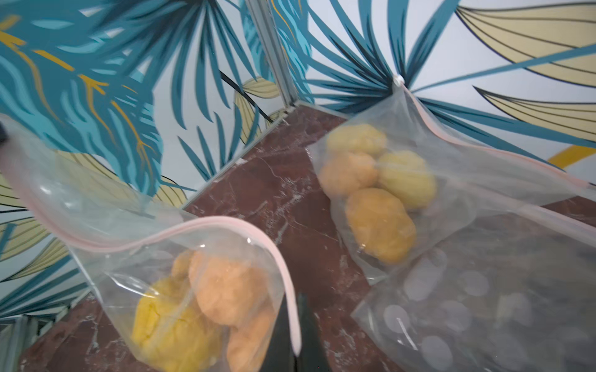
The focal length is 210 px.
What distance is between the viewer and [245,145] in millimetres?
588

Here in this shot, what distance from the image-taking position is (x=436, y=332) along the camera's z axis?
210 mm

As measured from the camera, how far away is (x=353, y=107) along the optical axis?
461 mm

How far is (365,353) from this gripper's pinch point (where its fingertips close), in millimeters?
185

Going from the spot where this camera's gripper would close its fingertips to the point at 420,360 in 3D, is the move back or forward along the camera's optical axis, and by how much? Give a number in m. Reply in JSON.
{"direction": "forward", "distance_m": 0.107}

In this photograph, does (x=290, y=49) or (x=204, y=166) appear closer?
(x=290, y=49)

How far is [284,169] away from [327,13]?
0.879 feet

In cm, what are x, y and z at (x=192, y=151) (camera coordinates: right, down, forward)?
(-23.8, -7.2, 49.7)

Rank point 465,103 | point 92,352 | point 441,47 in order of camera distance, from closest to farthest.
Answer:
point 441,47 < point 465,103 < point 92,352

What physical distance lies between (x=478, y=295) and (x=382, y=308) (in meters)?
0.096

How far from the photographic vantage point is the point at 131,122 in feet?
1.306

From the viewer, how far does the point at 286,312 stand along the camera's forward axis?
0.079 m

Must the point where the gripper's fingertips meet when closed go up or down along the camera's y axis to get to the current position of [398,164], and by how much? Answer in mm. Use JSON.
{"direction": "up", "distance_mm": 74}

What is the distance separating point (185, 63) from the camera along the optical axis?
417 millimetres

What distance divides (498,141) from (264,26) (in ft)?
1.572

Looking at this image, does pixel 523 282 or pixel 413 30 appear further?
pixel 413 30

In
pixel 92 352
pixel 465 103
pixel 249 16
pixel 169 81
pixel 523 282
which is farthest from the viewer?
pixel 249 16

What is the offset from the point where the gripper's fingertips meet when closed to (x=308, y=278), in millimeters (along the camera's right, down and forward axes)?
(20, 69, 186)

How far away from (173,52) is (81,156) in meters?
0.241

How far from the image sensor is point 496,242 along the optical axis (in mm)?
238

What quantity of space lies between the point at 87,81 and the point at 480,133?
616mm

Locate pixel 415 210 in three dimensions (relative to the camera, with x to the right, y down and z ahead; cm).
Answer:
(14.5, 2.9, 24.7)

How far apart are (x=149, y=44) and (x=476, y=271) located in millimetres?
574

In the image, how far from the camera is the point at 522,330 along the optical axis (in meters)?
0.193

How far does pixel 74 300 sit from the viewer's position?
1.523 ft

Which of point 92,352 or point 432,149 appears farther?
point 92,352

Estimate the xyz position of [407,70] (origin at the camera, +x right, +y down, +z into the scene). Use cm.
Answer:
(18.0, -16.5, 32.7)
